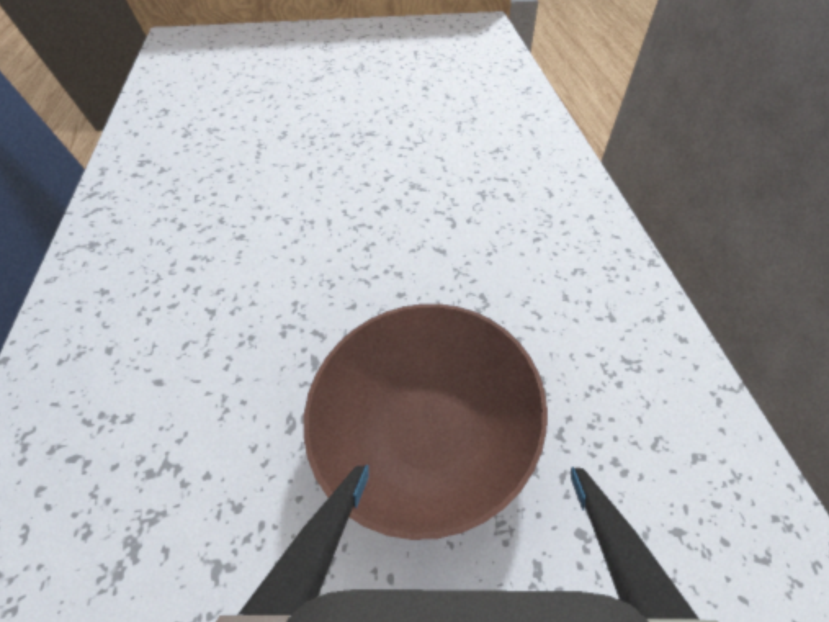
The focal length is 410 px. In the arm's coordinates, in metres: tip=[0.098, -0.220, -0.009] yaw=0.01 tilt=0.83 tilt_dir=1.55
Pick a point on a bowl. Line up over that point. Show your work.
Bowl: pixel (427, 419)
Spot straight below the gripper: (463, 509)
Gap right in the picture: about -0.024 m
Gap up in the picture: about 0.055 m
Picture right, in the arm's axes = (cos(yaw), sin(yaw)) = (cos(0.01), sin(0.01)) = (1.000, 0.010)
Picture up, in the arm's axes = (-sin(yaw), cos(yaw)) = (-0.010, 1.000)
Move = gap right * picture right + gap up * picture up = -0.024 * (1.000, 0.010) + 0.055 * (-0.010, 1.000) = (-0.025, 0.055) m
Goal = tip + move = (0.098, -0.220) + (-0.025, 0.055) = (0.073, -0.165) m
Distance to move = sqrt((-0.025)^2 + 0.055^2) = 0.060 m
Lined up before the move (within 0.02 m)? 0.060 >= 0.02, so no
